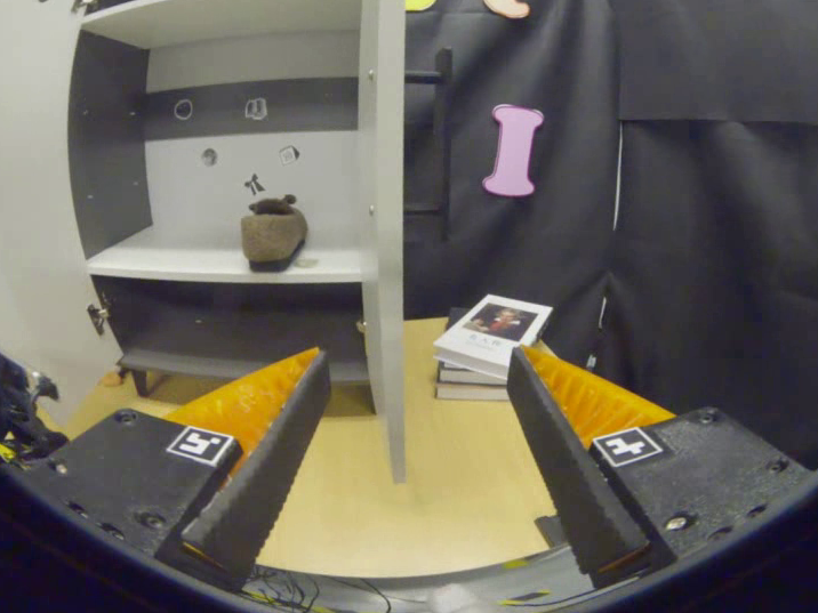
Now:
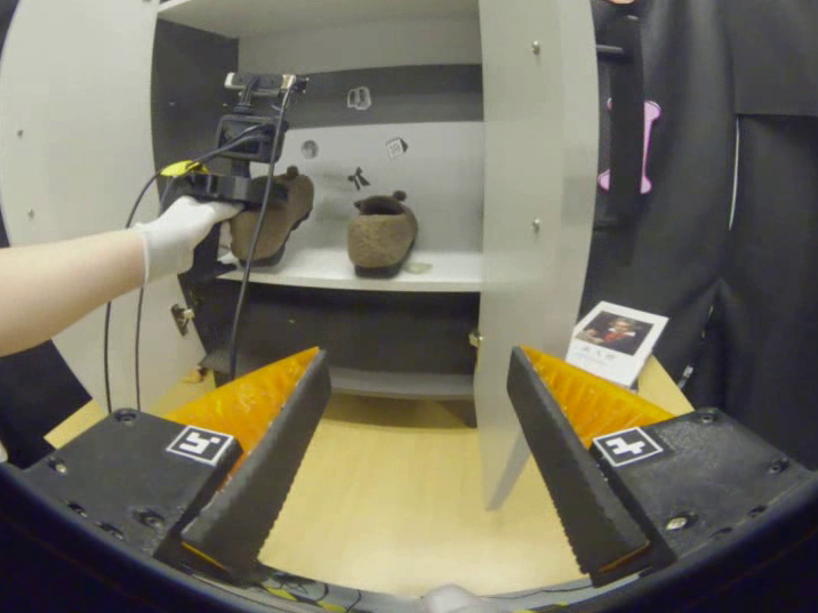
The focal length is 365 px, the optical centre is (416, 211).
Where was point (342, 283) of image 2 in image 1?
[238, 277]
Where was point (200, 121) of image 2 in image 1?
[109, 129]
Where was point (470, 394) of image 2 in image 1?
[366, 379]
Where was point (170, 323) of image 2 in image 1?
[88, 323]
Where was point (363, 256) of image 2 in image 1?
[256, 251]
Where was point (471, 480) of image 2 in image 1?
[381, 462]
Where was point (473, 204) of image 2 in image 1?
[353, 205]
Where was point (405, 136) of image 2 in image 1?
[296, 144]
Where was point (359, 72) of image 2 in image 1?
[258, 84]
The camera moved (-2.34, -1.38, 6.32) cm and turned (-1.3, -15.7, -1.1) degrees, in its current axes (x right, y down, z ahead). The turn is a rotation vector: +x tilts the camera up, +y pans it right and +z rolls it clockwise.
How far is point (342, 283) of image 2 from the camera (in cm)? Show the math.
Match in image 1: (238, 277)
Lens distortion: too large to triangulate
Estimated depth ≈ 47.0 cm
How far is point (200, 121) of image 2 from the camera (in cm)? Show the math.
Match in image 1: (109, 129)
Lens distortion: too large to triangulate
Estimated depth ≈ 56.2 cm
